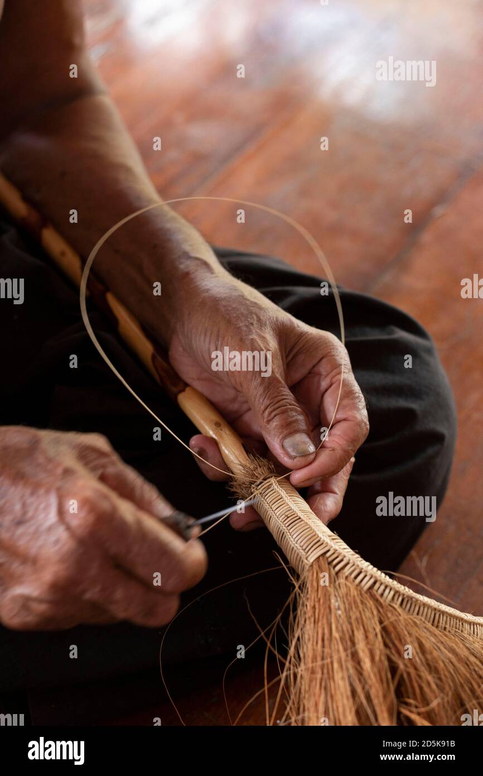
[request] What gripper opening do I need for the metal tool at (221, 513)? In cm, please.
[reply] 0.5
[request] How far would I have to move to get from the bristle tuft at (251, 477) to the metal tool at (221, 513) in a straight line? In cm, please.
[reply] 3.5
